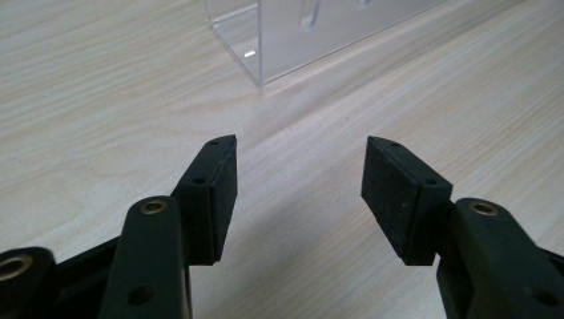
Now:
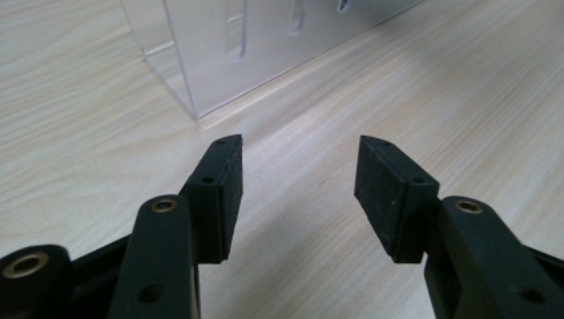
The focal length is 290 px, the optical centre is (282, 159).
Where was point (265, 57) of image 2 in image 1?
[330, 29]
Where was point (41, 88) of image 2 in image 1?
[119, 47]
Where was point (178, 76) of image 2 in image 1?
[243, 44]
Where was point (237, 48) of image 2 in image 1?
[309, 17]
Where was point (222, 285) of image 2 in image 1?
[286, 236]
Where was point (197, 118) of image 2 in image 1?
[261, 85]
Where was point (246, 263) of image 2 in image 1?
[308, 219]
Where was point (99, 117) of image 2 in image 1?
[171, 77]
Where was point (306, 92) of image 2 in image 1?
[365, 67]
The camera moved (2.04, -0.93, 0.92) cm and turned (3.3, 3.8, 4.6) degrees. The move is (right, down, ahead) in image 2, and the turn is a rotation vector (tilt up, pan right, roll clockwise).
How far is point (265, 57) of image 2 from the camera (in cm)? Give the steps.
Match in image 1: (330, 29)
Lens distortion: small
Without the rotation = (330, 29) rotated by (-3.3, -3.8, -4.6) degrees = (300, 47)
Disparity in x = 300 − 265 = 35 px
Pixels from centre = 300 − 282 = 18 px
Depth = (focal length × move right − pixels from centre × move ahead) / disparity = (290 × 2.04 − 18 × 0.92) / 35 = (591.6 − 16.56) / 35 = 575.04 / 35 = 16.4 cm
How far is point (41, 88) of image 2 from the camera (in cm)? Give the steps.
Match in image 1: (119, 47)
Lens distortion: small
Without the rotation = (119, 47) rotated by (-3.3, -3.8, -4.6) degrees = (88, 76)
Disparity in x = 88 − 41 = 47 px
Pixels from centre = 88 − 282 = -194 px
Depth = (focal length × move right − pixels from centre × move ahead) / disparity = (290 × 2.04 − (-194) × 0.92) / 47 = (591.6 − (-178.48)) / 47 = 770.08 / 47 = 16.4 cm
